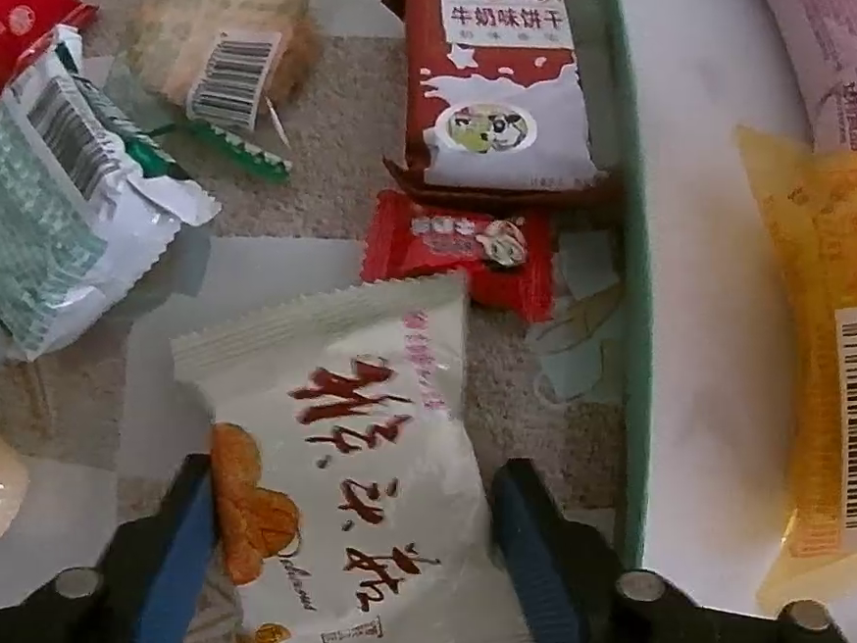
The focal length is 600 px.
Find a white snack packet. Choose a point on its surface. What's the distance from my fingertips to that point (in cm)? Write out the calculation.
Where the fingertips would meet: pixel (356, 474), depth: about 12.9 cm
White snack packet: pixel (343, 469), depth: about 10.9 cm
Ahead = object depth - fingertip depth = 10.9 - 12.9 = -2.0 cm
Right of the fingertips: about -0.3 cm
Down from the fingertips: about -0.7 cm
Distance = sqrt(ahead^2 + right^2 + down^2) = sqrt((-2.0)^2 + (-0.3)^2 + (-0.7)^2) = 2.1 cm
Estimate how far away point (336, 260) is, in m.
0.143
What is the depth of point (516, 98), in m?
0.120
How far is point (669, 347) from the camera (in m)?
0.128
